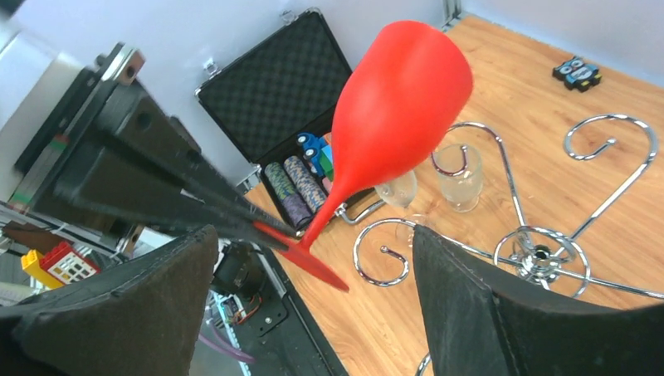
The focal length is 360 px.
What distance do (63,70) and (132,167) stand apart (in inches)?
1.69

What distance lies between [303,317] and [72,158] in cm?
55.0

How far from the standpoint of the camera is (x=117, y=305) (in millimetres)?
79

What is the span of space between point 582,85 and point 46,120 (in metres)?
0.781

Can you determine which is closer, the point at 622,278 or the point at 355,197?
the point at 622,278

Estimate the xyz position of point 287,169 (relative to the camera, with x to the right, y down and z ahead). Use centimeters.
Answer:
(-9.5, -3.9, 76.1)

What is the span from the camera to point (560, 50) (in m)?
0.721

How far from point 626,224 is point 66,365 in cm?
66.1

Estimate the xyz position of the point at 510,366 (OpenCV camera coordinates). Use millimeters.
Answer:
(34, 34, 68)

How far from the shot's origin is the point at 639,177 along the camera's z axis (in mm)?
547

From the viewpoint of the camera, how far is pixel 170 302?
10.5cm

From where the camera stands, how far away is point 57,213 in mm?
134

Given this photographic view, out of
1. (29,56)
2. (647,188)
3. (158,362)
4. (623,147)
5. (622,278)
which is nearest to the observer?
(158,362)

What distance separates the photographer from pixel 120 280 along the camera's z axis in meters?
0.087

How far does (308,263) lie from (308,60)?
604mm

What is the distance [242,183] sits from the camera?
878 mm

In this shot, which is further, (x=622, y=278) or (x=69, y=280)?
(x=69, y=280)

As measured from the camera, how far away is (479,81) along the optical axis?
29.55 inches

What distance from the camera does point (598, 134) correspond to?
0.603 m

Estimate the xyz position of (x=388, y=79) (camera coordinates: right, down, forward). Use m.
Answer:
(0.034, -0.067, 0.220)

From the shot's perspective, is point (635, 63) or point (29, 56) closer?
point (29, 56)

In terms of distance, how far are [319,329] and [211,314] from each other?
8.90 inches

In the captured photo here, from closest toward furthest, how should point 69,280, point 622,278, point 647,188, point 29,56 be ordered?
1. point 29,56
2. point 622,278
3. point 647,188
4. point 69,280
